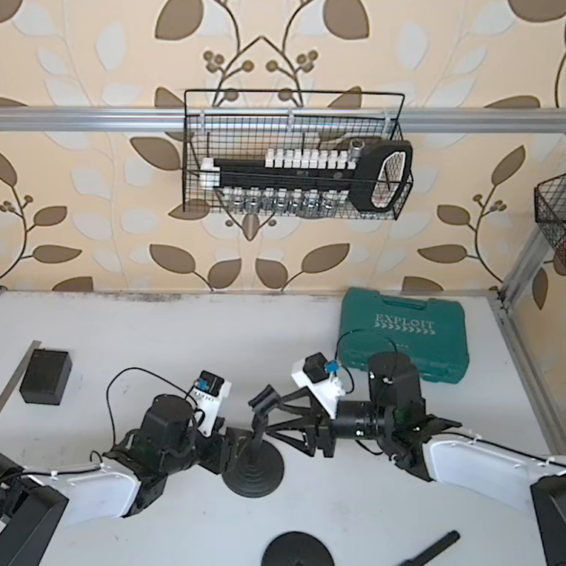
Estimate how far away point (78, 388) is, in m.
1.068
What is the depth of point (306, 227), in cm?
113.3
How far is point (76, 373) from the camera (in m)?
1.096
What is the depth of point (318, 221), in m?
1.112
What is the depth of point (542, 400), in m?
1.093
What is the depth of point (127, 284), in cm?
124.9
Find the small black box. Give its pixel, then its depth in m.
(45, 381), 1.028 m
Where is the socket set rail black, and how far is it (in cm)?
(283, 181), 85.6 cm
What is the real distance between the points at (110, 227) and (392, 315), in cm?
60.7
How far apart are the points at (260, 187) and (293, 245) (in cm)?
30.3
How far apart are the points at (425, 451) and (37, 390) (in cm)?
69.2
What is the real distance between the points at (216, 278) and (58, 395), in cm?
43.9
